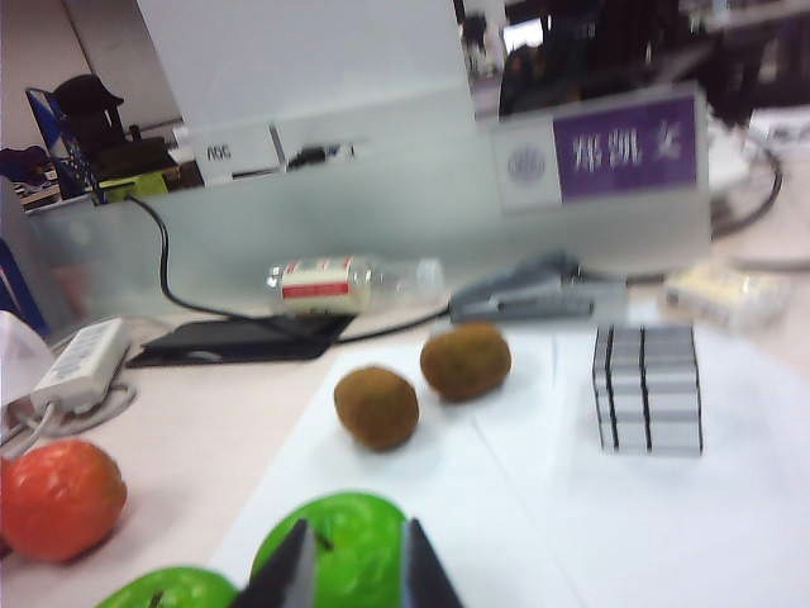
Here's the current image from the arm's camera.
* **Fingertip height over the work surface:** 18.6 centimeters
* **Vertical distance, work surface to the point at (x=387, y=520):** 6.6 centimeters
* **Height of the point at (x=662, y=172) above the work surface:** 10.0 centimeters
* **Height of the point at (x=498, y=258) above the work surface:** 3.1 centimeters
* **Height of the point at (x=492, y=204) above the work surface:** 9.2 centimeters
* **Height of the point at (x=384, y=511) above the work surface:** 6.7 centimeters
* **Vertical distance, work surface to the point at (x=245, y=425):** 0.0 centimeters
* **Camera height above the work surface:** 25.5 centimeters
